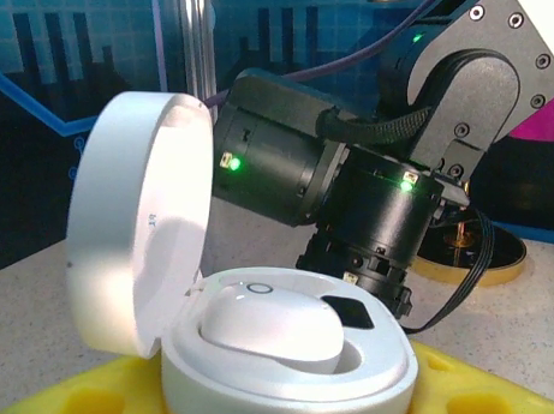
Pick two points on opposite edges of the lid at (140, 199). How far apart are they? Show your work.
Physical span ≈ 4.1 cm
Edges: (119, 353), (156, 93)
Span in pixels = √((156 - 119)² + (353 - 93)²) = 263 px
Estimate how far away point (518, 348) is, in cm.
41.9
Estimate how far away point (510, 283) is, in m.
0.520
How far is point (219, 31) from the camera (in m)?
0.806
